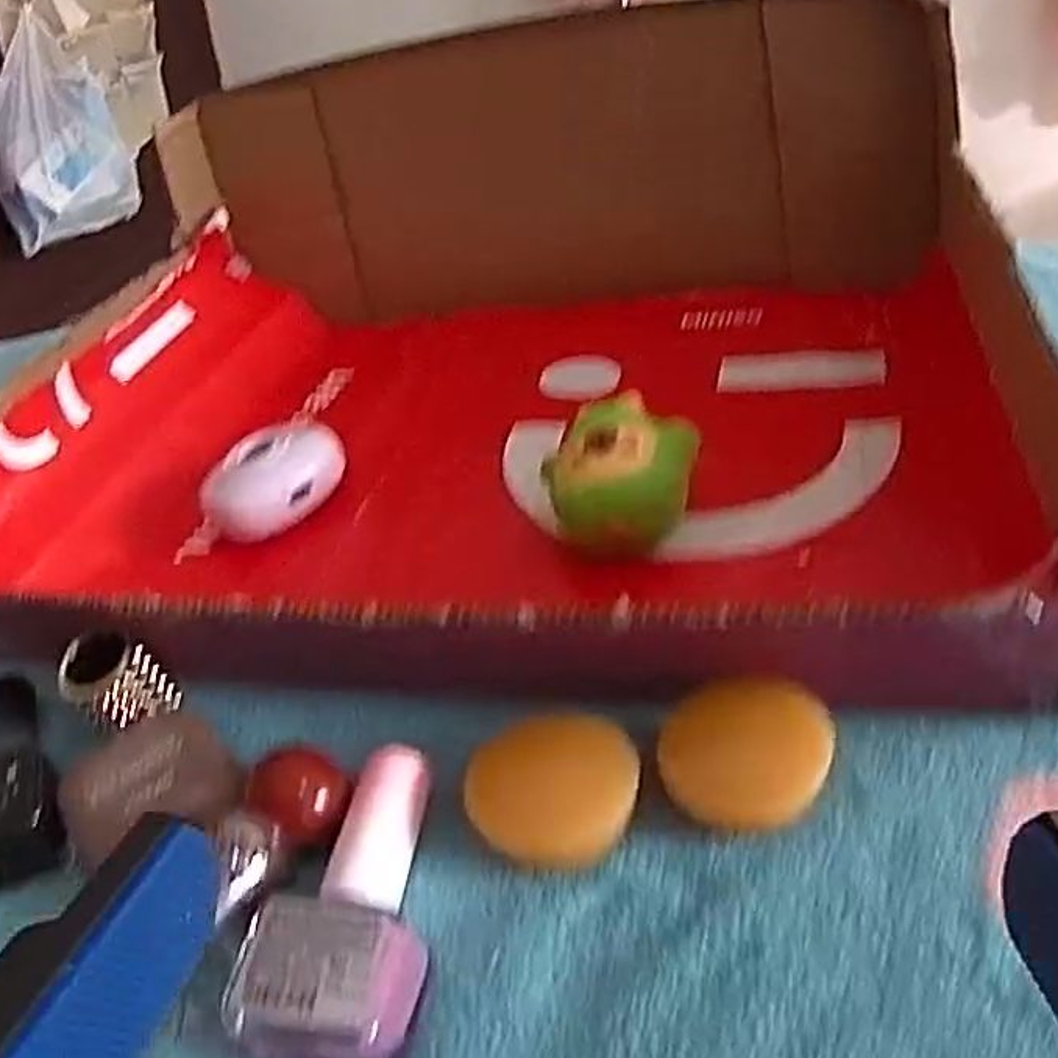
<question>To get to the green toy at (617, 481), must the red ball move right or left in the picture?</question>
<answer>right</answer>
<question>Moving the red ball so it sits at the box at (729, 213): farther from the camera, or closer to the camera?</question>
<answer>farther</answer>
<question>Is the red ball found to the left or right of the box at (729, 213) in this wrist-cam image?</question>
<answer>left</answer>
